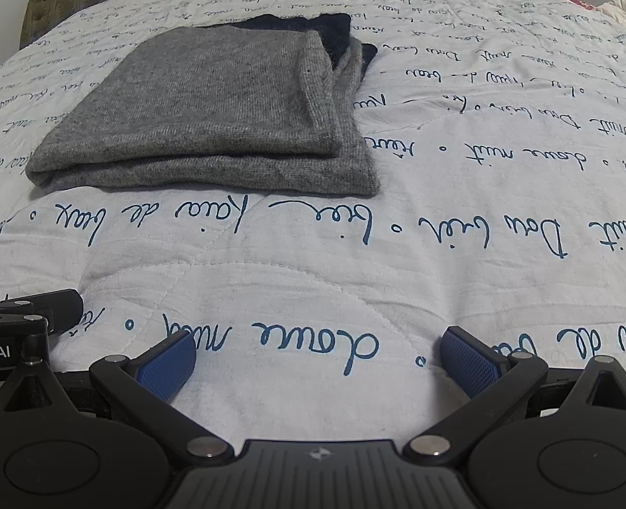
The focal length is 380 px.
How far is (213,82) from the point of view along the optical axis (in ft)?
0.771

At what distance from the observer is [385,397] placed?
0.414ft

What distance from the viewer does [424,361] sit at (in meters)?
0.135

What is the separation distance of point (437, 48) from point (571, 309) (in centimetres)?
31.6

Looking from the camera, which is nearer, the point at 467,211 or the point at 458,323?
the point at 458,323

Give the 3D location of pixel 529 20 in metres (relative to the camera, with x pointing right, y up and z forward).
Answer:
(0.345, 0.374, 0.449)

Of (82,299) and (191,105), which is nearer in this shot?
(82,299)

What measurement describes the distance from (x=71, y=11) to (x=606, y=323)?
1.203 metres

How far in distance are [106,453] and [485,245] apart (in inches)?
6.67

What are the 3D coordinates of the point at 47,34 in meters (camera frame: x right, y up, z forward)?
(-0.549, 0.443, 0.535)

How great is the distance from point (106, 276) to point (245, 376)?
90mm

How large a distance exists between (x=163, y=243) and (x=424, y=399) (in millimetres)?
134

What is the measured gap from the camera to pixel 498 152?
213 millimetres

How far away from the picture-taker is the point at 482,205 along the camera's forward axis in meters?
0.182

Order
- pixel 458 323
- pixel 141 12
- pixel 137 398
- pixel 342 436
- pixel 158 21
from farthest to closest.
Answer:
pixel 141 12 > pixel 158 21 > pixel 458 323 > pixel 342 436 > pixel 137 398

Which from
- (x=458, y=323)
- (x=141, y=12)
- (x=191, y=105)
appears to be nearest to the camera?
(x=458, y=323)

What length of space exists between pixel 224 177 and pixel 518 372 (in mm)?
163

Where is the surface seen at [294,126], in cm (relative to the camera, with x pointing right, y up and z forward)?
(-1.0, 6.8, 19.5)

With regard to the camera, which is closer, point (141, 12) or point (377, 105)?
point (377, 105)

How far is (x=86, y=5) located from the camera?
0.738 metres

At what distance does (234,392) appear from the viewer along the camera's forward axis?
0.428ft

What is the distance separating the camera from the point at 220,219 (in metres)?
0.183

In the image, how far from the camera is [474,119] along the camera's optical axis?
241 mm
